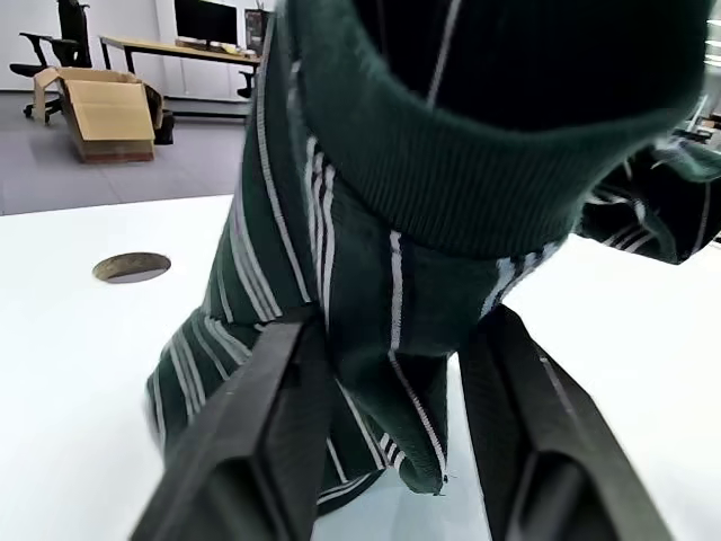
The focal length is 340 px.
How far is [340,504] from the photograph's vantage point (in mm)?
174

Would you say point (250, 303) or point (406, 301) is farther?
point (250, 303)

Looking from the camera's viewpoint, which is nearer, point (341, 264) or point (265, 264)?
point (341, 264)

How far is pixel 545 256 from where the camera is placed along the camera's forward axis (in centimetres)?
7.0

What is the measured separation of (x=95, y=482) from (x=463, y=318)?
205mm

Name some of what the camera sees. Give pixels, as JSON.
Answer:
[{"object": "cardboard box", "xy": [107, 107]}]

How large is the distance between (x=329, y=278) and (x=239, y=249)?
0.199 feet

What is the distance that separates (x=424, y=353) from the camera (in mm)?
80

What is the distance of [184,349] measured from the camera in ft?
0.532

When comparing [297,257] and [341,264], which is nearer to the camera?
[341,264]

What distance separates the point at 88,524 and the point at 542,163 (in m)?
0.227

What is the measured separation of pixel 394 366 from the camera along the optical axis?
83 mm

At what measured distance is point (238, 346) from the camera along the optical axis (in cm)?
14.0

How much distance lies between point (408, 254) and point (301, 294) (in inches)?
2.44

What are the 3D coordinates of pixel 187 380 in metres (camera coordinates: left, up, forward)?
(0.087, -0.043, 0.163)

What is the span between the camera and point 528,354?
0.068 m

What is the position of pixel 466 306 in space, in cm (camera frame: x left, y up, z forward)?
(-2.0, -0.3, 6.9)

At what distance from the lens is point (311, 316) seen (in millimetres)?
84
